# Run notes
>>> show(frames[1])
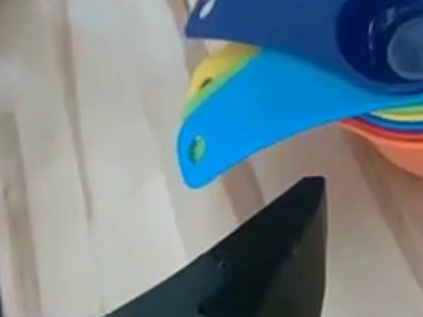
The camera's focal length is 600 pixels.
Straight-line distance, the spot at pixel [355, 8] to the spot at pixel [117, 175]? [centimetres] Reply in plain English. approx 16.5 cm
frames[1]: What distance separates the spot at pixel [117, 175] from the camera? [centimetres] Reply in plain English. It's roughly 32.3 cm from the lens.
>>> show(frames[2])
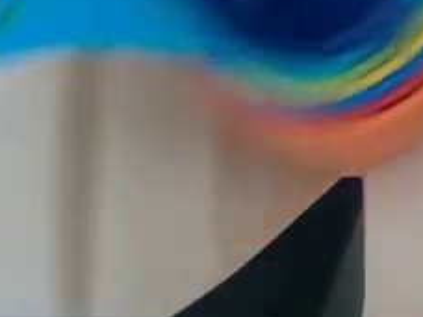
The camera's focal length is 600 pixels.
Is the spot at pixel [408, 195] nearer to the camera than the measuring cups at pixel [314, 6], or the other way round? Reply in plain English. The nearer one is the measuring cups at pixel [314, 6].
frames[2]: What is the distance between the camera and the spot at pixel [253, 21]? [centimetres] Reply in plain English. Looks like 15.4 cm.
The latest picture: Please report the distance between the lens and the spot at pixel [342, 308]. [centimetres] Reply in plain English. The depth is 7.4 cm.
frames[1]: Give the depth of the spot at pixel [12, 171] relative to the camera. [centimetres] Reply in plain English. Close to 36.5 cm.
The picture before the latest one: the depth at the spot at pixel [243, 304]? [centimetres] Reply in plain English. Its depth is about 6.5 cm.
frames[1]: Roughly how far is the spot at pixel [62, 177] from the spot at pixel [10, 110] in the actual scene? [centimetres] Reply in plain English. About 7.0 cm.
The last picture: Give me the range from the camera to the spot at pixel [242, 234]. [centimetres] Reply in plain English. Maybe 20.9 cm.
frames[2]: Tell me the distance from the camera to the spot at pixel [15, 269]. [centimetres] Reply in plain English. Somewhere near 23.3 cm.
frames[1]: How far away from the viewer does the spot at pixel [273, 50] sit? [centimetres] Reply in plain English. Roughly 20.9 cm from the viewpoint.
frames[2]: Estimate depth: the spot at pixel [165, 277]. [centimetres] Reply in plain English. About 21.3 cm.
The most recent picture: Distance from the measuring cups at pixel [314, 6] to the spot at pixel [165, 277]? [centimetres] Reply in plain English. Roughly 10.8 cm in a straight line.
